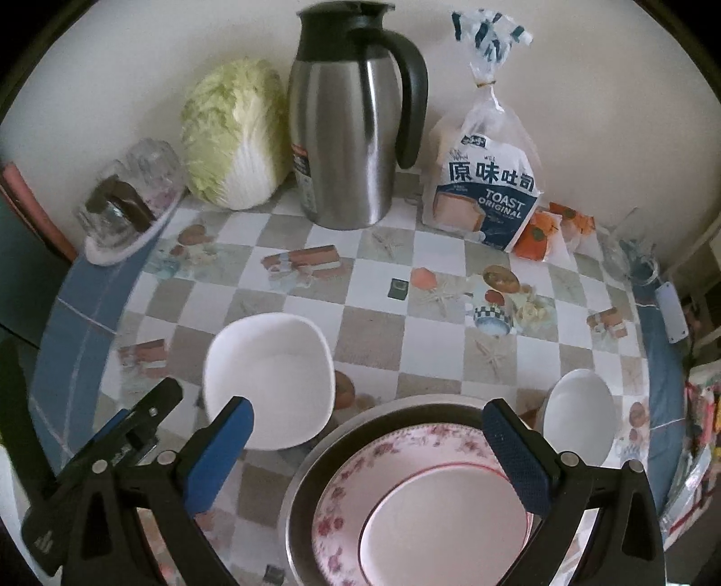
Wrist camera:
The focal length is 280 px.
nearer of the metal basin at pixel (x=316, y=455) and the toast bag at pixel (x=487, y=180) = the metal basin
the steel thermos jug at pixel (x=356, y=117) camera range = 8.5 inches
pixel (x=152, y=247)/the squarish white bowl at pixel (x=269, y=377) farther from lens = pixel (x=152, y=247)
